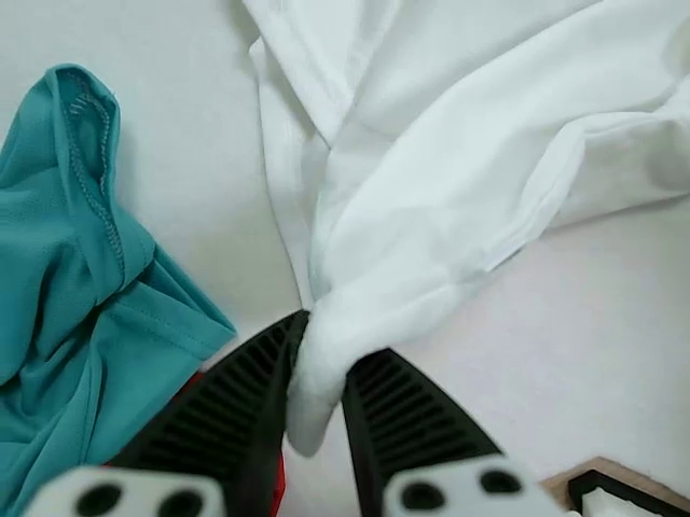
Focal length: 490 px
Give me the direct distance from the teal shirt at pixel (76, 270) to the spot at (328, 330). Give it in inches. 5.6
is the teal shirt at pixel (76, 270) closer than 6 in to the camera no
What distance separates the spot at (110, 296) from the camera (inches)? 8.8
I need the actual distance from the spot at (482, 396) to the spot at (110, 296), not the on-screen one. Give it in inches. 7.1
